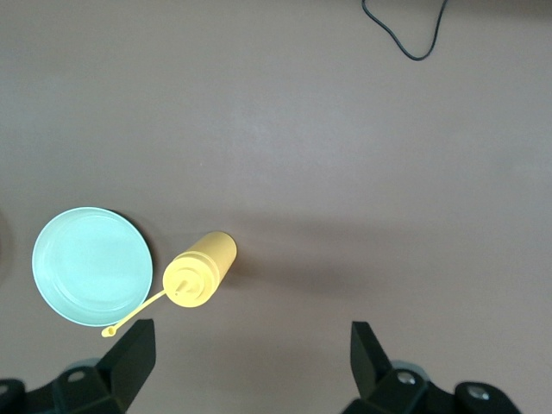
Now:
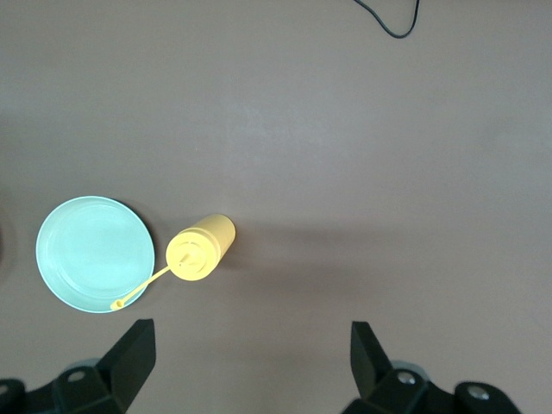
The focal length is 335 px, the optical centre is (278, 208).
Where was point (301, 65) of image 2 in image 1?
[313, 83]
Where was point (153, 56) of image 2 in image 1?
[161, 66]
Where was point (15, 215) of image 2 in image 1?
[14, 221]
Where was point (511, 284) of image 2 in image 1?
[520, 319]
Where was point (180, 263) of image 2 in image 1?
[177, 292]
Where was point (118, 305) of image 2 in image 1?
[110, 333]
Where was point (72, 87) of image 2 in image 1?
[77, 94]
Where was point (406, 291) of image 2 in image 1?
[410, 320]
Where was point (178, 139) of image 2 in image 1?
[183, 153]
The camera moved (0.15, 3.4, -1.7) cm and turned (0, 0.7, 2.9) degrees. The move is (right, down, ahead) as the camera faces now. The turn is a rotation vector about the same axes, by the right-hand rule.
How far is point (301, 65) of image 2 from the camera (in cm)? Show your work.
In image 1: (313, 83)
Lens distortion: small
Without the rotation = (313, 83) rotated by (0, -0.7, -2.9) degrees = (303, 82)
Disparity in y = 82 − 65 = 17 px
Pixels from centre = 82 − 208 = -126 px
Depth = (focal length × move down − pixels from centre × move ahead) / disparity = (335 × 3.4 − (-126) × (-1.7)) / 17 = (1139 − 214.2) / 17 = 924.8 / 17 = 54.4 cm
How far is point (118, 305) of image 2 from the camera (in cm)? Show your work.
In image 1: (110, 333)
Lens distortion: small
Without the rotation = (110, 333) rotated by (0, -0.7, -2.9) degrees = (111, 342)
Disparity in y = 342 − 305 = 37 px
Pixels from centre = 342 − 208 = 134 px
Depth = (focal length × move down − pixels from centre × move ahead) / disparity = (335 × 3.4 − 134 × (-1.7)) / 37 = (1139 − (-227.8)) / 37 = 1366.8 / 37 = 36.9 cm
